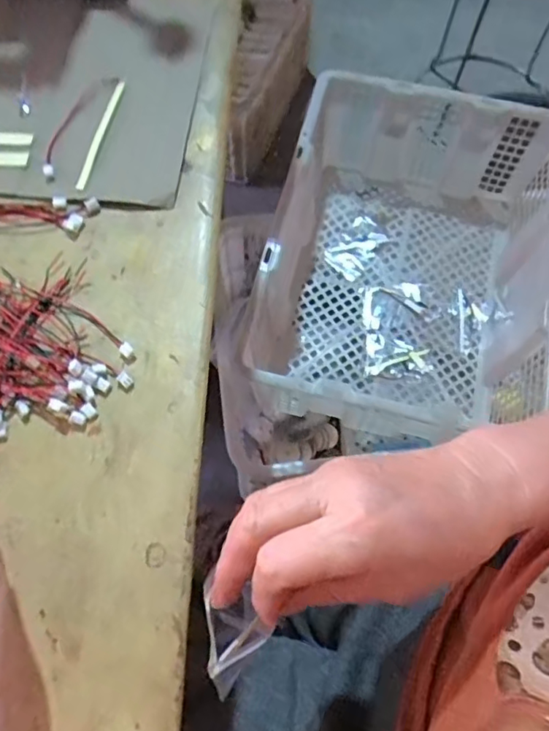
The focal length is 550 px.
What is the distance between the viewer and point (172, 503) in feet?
1.002

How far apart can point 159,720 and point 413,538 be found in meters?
0.156

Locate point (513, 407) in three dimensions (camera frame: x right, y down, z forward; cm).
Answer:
(45.5, 8.0, 105.4)

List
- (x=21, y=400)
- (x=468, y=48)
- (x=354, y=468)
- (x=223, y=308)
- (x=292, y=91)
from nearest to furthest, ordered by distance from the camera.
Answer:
1. (x=354, y=468)
2. (x=21, y=400)
3. (x=223, y=308)
4. (x=292, y=91)
5. (x=468, y=48)

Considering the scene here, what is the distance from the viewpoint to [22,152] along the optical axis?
0.391 meters

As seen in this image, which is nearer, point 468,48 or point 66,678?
point 66,678

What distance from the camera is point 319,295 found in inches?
34.06

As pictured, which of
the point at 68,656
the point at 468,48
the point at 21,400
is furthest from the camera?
the point at 468,48

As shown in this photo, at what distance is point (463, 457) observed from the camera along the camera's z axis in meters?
0.268

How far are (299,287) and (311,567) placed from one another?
2.190ft

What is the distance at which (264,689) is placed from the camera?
45.9 centimetres

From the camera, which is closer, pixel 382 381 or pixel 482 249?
pixel 382 381

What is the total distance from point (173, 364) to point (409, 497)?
0.544 feet

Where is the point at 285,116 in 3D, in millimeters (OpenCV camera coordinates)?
(27, -645, 1432)

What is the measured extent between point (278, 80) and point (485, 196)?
0.680 metres

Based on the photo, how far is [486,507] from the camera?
24.9cm

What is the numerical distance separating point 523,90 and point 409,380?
208.4 centimetres

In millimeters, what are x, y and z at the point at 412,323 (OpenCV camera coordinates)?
(210, -64, 843)

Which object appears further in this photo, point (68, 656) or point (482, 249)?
point (482, 249)

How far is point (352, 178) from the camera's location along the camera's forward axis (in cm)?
99.2

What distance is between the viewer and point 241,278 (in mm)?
1030

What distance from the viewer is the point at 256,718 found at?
45.2 cm

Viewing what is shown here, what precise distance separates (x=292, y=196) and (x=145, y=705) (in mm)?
650
